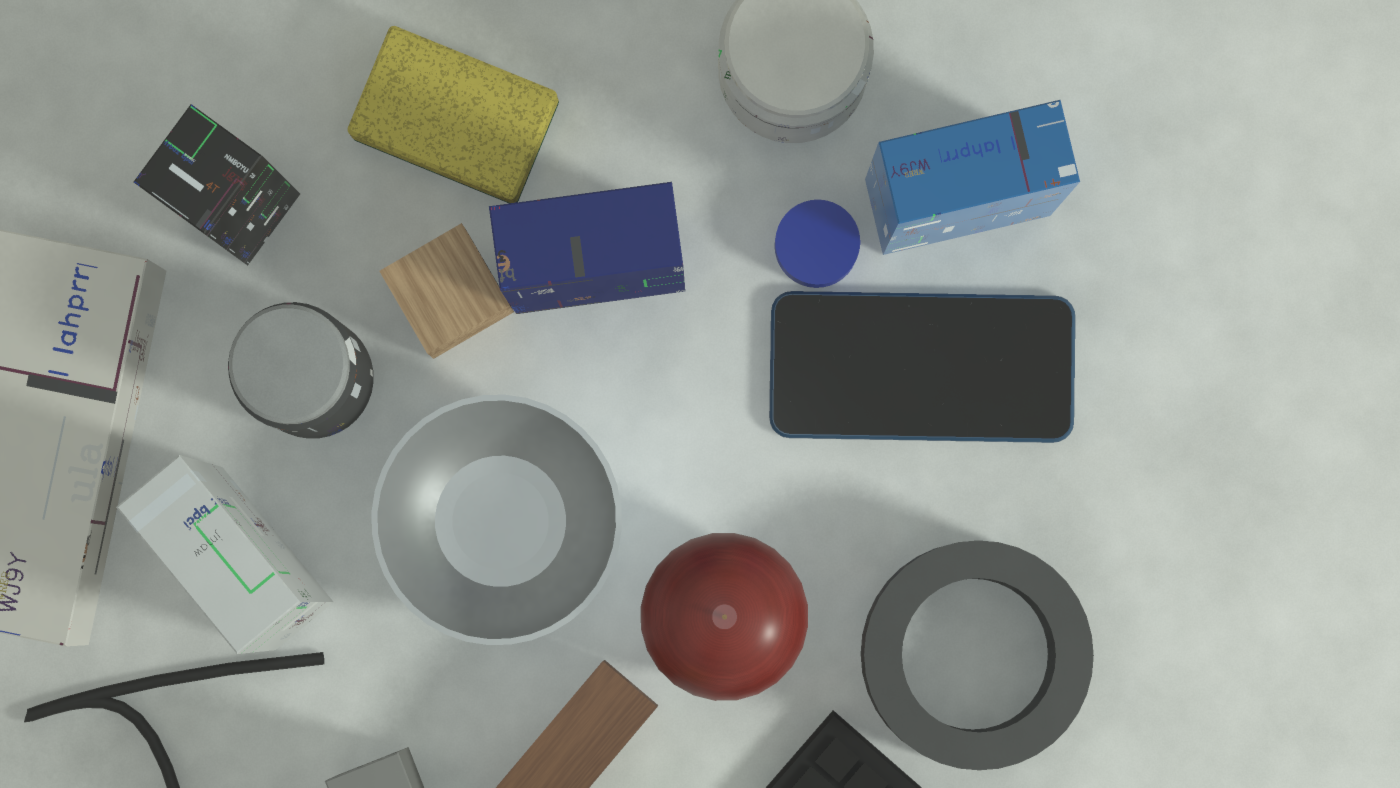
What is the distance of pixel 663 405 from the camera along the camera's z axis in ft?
6.681

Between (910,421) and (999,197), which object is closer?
(999,197)

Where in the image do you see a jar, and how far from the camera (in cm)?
(300, 370), 191.1 cm

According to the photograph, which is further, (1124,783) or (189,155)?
(1124,783)

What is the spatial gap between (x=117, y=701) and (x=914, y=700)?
1.319 feet

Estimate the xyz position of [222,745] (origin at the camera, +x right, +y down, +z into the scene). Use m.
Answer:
(-0.241, 0.178, 2.028)

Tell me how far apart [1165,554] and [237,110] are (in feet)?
1.715

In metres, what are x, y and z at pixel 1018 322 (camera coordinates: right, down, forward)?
(0.161, -0.036, 2.030)

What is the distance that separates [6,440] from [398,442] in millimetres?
200

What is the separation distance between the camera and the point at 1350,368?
6.681 feet

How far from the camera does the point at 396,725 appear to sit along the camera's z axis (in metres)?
2.028

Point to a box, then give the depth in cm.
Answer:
(218, 184), 186.6 cm

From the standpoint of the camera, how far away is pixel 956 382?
2.028 meters

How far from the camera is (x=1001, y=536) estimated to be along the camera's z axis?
203.3cm

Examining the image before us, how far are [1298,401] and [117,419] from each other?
1.947ft

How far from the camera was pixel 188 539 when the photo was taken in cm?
186.5

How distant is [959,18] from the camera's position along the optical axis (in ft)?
6.714

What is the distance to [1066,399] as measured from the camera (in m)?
2.028
